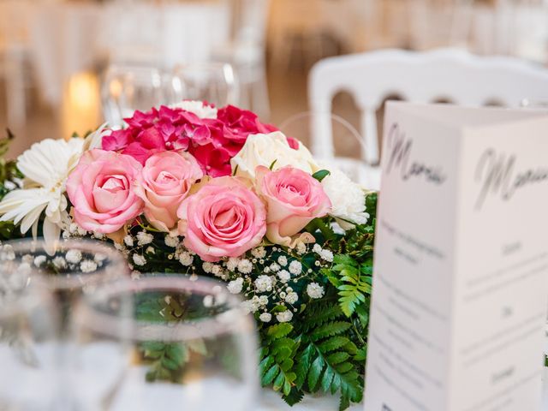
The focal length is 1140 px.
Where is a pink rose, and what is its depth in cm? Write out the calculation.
Pixel: (222, 219)
Opposite edges: (181, 235), (262, 203)
Span in the image = √((262 - 181)² + (235 - 203)²) = 87 px
Physical span ≈ 5.3 cm
Depth = focal length · physical span / span in the image = 1140 · 5.3 / 87 = 69.4 cm
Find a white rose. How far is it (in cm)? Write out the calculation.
Pixel: (271, 154)
Opposite edges: (230, 160), (311, 155)
Span in the image = √((311 - 230)² + (160 - 155)²) = 81 px
Physical span ≈ 5.2 cm
Depth = focal length · physical span / span in the image = 1140 · 5.2 / 81 = 73.2 cm
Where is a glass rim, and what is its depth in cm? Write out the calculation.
Pixel: (163, 328)
Opposite edges: (76, 311), (249, 316)
Span in the image = √((249 - 76)² + (316 - 311)²) = 173 px
Physical span ≈ 8.0 cm
Depth = focal length · physical span / span in the image = 1140 · 8.0 / 173 = 52.7 cm
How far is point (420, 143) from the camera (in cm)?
57.1
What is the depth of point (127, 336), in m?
0.521
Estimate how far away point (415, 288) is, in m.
0.584
